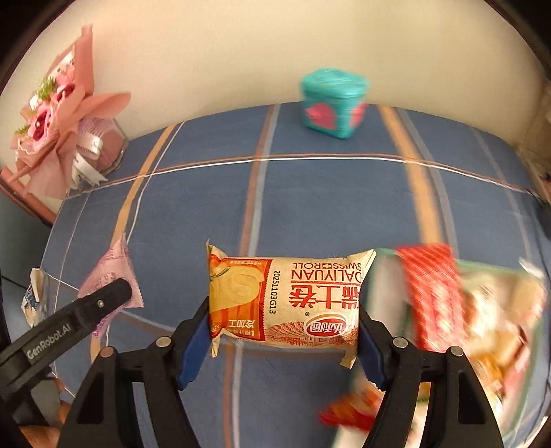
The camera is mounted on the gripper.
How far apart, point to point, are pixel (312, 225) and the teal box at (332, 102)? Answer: ~16.6 cm
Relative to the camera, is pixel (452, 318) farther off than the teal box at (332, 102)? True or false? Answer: False.
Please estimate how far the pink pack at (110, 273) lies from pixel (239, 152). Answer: I'd say 22.8 cm.
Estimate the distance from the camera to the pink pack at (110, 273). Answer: Depth: 12.4 cm.
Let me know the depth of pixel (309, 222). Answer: 22.0 cm from the camera.
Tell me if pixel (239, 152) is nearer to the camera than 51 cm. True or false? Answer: True.
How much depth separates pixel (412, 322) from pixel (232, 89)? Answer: 18.2 cm more distance.
